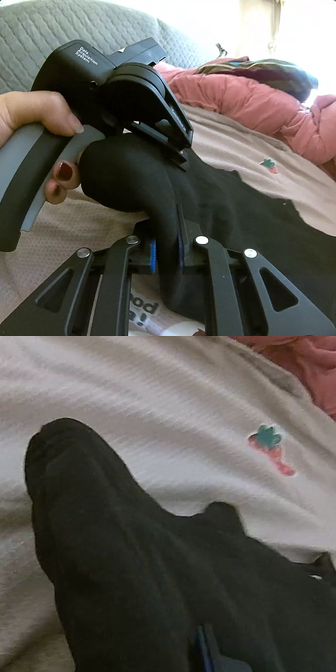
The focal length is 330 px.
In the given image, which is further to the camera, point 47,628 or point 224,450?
point 224,450

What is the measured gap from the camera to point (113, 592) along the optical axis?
90 millimetres

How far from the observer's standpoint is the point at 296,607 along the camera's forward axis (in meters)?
0.227

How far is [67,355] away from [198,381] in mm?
128

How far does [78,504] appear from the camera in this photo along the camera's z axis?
117mm

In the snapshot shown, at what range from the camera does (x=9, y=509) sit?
0.155 m

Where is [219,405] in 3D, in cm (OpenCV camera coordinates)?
(4.9, -9.7, 31.2)

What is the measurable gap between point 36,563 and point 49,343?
0.185 metres

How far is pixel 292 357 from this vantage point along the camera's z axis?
0.396 m

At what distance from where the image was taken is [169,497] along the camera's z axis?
217 millimetres

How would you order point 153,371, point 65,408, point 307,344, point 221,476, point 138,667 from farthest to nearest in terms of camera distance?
point 307,344 → point 153,371 → point 221,476 → point 65,408 → point 138,667

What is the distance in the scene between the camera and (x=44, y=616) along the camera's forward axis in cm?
14.1

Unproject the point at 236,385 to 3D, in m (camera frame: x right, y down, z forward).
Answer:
(0.075, -0.134, 0.352)

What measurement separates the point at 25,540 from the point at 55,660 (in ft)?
0.198

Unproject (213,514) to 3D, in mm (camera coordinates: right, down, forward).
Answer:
(31, 7, 226)

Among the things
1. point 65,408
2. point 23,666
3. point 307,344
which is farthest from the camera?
point 307,344

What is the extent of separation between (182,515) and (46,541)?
0.389 feet

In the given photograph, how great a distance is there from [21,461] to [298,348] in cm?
37.6

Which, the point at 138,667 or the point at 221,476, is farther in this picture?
the point at 221,476

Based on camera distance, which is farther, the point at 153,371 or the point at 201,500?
the point at 153,371

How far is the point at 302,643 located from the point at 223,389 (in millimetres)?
247

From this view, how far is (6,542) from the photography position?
148 mm

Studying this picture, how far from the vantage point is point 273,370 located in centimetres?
37.7
